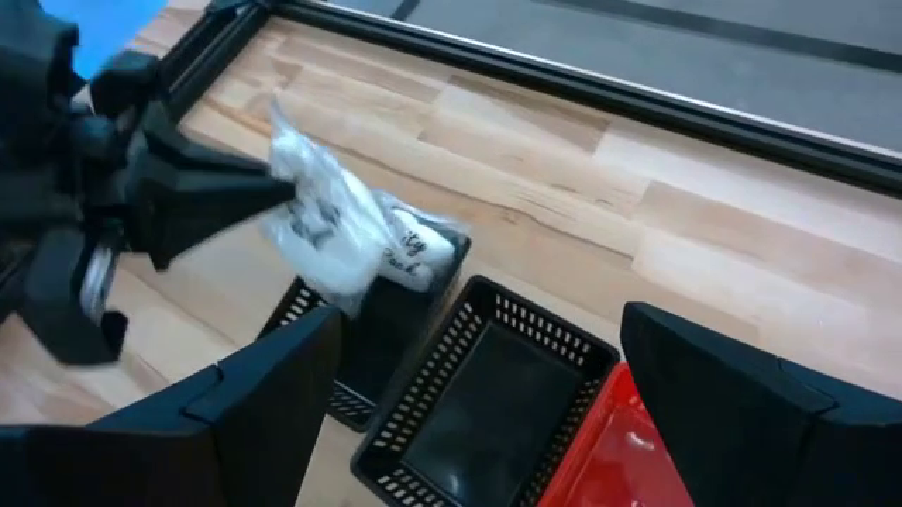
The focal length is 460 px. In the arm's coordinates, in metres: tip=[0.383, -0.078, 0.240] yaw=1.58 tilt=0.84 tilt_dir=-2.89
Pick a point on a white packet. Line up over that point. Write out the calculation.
White packet: pixel (330, 233)
Spot straight below the gripper: (552, 422)
Offset right in the picture ≈ -0.106 m
Offset up in the picture ≈ 0.091 m
Picture right, in the arm's axes = (cos(yaw), sin(yaw)) = (cos(1.58), sin(1.58)) = (-0.009, 1.000)
Picture up, in the arm's axes = (-sin(yaw), cos(yaw)) = (-1.000, -0.009)
Move = offset right × picture right + offset up × picture up = -0.106 × (-0.009, 1.000) + 0.091 × (-1.000, -0.009) = (-0.090, -0.107) m
Target = tip + move = (0.383, -0.078) + (-0.090, -0.107) = (0.293, -0.185) m
Distance to move = √((-0.090)² + (-0.107)²) = 0.140 m
Lined up before moving (within 0.02 m)? 0.140 ≥ 0.02, so no
